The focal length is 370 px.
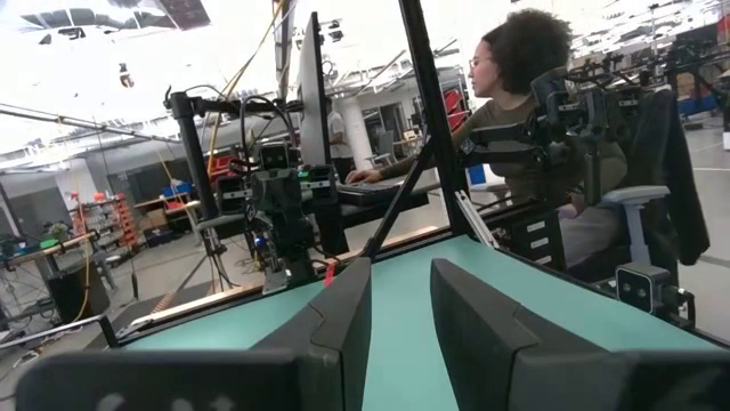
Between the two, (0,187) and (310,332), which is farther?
(0,187)

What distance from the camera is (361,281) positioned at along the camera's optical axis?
3.42 inches

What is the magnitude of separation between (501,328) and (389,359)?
0.348 meters

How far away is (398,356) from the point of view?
1.268ft

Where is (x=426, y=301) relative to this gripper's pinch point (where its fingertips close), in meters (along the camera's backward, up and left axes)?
(-0.364, -0.100, -0.064)

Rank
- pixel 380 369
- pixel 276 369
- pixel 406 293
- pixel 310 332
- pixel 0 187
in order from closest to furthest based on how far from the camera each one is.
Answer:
pixel 276 369 < pixel 310 332 < pixel 380 369 < pixel 406 293 < pixel 0 187

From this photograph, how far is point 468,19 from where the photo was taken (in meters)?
3.580

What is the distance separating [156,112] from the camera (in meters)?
3.938

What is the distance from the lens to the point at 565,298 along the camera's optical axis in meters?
0.408

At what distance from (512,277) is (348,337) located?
17.94 inches

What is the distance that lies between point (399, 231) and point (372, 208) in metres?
0.095

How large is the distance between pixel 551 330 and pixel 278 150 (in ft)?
1.757

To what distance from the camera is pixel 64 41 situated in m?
3.609

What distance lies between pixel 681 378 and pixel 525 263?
0.506 metres

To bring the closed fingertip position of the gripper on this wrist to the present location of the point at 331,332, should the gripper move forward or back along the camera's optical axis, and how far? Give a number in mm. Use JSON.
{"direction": "back", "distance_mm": 46}

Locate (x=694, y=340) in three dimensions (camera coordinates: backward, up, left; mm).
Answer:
(-310, -111, -276)

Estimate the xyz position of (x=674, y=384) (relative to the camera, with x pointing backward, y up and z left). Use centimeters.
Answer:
(-3.6, -1.7, -3.0)

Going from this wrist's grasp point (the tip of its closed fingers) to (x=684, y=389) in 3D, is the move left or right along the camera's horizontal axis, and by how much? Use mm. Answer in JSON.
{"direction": "right", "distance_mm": 21}

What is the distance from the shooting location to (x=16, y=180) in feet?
12.194

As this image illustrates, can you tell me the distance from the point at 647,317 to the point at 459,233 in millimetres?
338

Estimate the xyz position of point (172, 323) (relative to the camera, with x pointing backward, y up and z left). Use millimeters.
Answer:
(-590, -184, 314)

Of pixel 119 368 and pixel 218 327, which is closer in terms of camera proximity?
pixel 119 368

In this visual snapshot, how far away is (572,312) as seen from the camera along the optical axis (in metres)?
0.383

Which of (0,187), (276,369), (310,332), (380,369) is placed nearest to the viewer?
(276,369)

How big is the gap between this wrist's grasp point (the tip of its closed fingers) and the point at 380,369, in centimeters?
30.1

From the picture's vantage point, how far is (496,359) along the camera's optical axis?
0.209 feet
